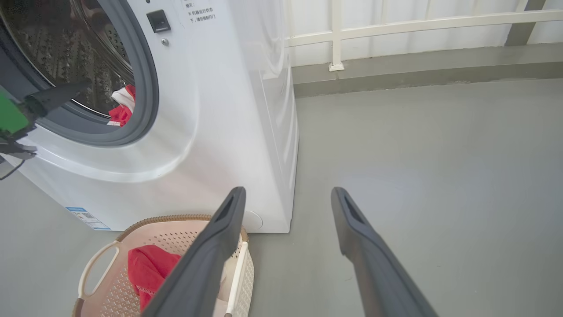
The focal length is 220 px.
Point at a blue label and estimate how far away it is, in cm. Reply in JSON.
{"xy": [86, 218], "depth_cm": 52.7}
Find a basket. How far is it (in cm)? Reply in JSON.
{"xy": [175, 219], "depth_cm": 41.1}
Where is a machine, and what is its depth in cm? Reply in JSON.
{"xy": [228, 109], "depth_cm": 27.1}
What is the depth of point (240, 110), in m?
0.270
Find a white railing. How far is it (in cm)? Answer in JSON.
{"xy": [337, 35], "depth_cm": 83.2}
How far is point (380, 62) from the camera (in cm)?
94.2
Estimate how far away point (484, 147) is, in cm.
58.7
